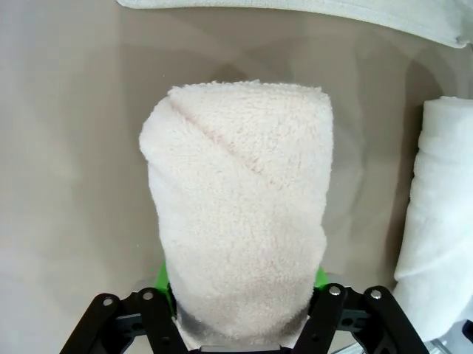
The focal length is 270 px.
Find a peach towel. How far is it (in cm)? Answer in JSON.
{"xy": [236, 214], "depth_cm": 8.7}
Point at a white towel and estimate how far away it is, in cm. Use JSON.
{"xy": [440, 229], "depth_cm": 15.0}
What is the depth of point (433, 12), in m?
0.14
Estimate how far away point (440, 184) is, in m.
0.15
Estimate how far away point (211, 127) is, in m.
0.08
